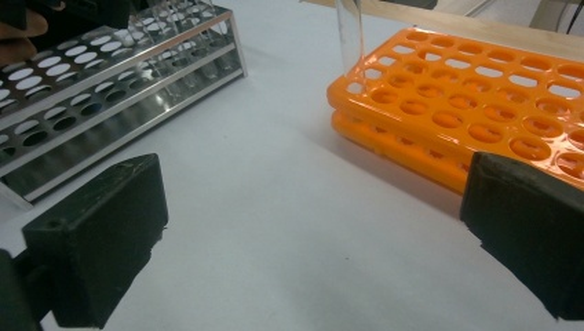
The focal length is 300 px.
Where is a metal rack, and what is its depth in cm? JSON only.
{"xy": [55, 135], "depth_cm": 23.7}
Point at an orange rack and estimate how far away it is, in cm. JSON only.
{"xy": [463, 95], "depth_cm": 20.2}
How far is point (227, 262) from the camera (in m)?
0.192
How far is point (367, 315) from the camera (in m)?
0.161
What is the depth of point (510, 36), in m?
0.376
